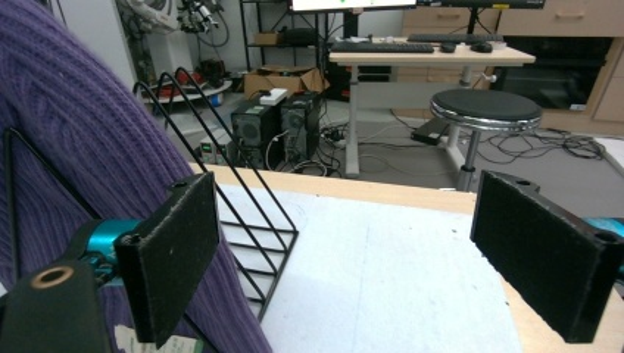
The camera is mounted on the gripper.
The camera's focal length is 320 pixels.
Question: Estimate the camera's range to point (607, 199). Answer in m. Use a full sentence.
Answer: The picture puts point (607, 199) at a depth of 1.49 metres.

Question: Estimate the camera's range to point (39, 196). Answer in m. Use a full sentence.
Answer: The picture puts point (39, 196) at a depth of 0.19 metres.

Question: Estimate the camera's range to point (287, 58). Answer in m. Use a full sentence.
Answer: The picture puts point (287, 58) at a depth of 3.13 metres.

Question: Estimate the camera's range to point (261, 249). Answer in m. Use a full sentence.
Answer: The picture puts point (261, 249) at a depth of 0.29 metres.

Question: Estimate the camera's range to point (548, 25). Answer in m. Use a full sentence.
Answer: The picture puts point (548, 25) at a depth of 1.89 metres.

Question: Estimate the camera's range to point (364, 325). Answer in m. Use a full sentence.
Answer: The picture puts point (364, 325) at a depth of 0.26 metres.

